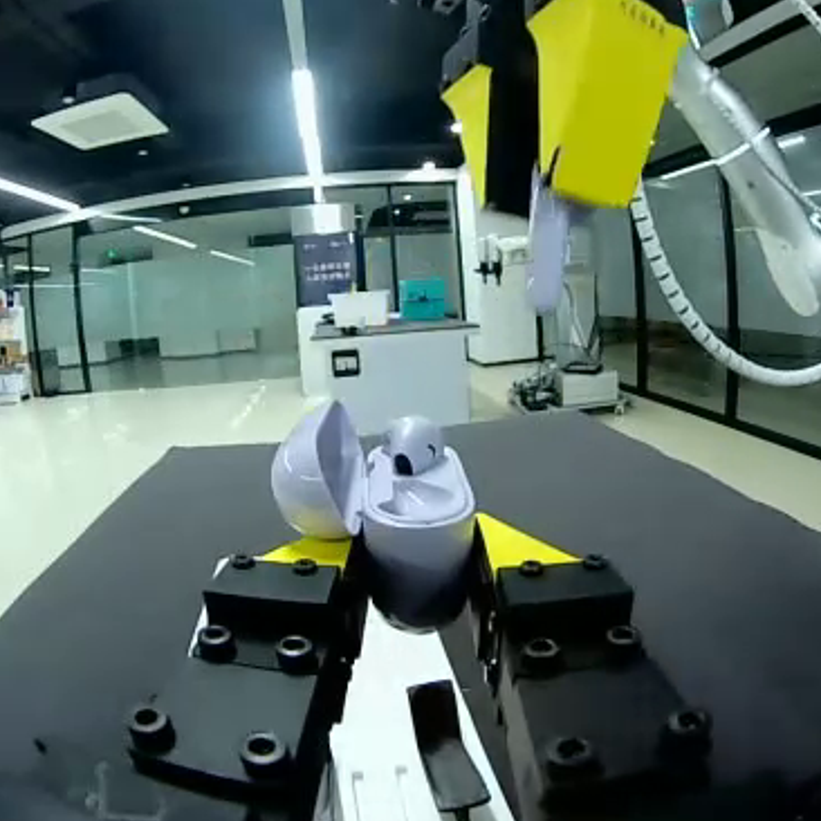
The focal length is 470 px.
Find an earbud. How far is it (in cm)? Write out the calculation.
Position in the image: (413, 440)
Edge pixels: (401, 417), (427, 470)
Span in the image = √((427 − 401)² + (470 − 417)²) = 59 px
True span ≈ 1.4 cm
Depth = focal length × true span ÷ span in the image = 470 × 1.4 ÷ 59 = 11.2 cm
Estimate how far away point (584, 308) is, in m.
3.170
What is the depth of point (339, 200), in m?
4.838
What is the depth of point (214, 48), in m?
2.374
